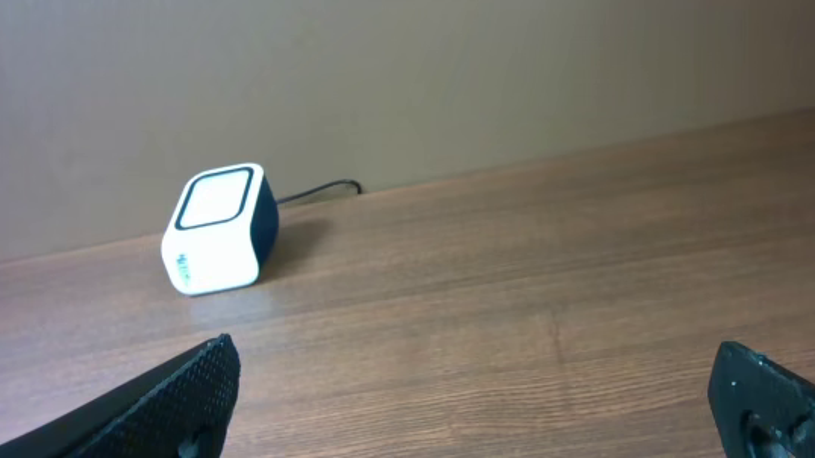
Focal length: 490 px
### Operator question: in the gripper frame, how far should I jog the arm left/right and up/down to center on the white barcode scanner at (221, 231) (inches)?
left by 9.7 inches and down by 6.6 inches

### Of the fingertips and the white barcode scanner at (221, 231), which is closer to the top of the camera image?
the white barcode scanner at (221, 231)

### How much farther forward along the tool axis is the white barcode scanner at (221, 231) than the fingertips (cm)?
about 33.7 centimetres

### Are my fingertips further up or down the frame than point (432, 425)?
up

